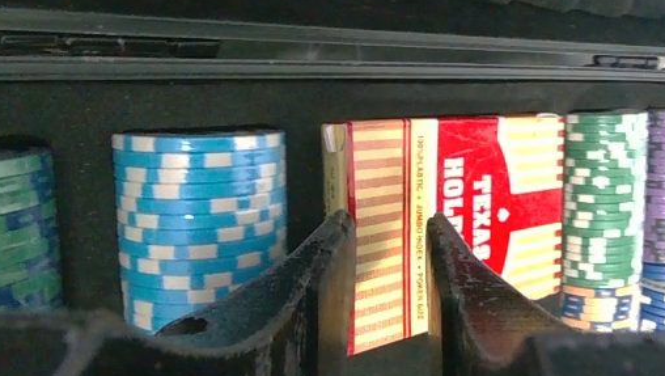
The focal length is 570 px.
Input: Tell me the distance from the viewpoint to the spot at (321, 122). (Unit: cm)
Output: 15.4 cm.
Input: Q: distance between the spot at (389, 364) and the spot at (465, 3)? (Unit: cm)
Output: 11.7 cm.
Input: How far does the camera sit from the spot at (546, 144)? (Unit: cm)
Output: 18.7 cm.
Input: When you look at this picture and think about how far things are from the camera, which would you say is nearer, the spot at (291, 155) or the spot at (389, 364)?
Output: The spot at (291, 155).
Input: Out of the spot at (41, 63) and the spot at (465, 3), which one is the farther away?
Output: The spot at (465, 3).
Input: From this vantage point, how far off is the spot at (520, 33)? (Unit: cm)
Output: 18.2 cm.
Input: Based on this photo, what's the distance between the spot at (321, 122) and the spot at (546, 144)? (Unit: cm)
Output: 8.3 cm.
